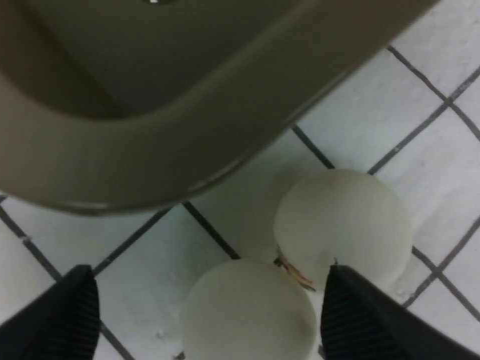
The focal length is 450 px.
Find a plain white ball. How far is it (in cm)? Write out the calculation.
Position in the image: (248, 318)
Edge pixels: (182, 309), (312, 309)
Size in pixels = 312 - 182 = 130 px
True size ≈ 3.6 cm
Distance from the camera = focal length · true size / size in pixels = 450 · 3.6 / 130 = 12.5 cm
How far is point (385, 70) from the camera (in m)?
0.169
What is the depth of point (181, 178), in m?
0.068
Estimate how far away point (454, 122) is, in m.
0.168
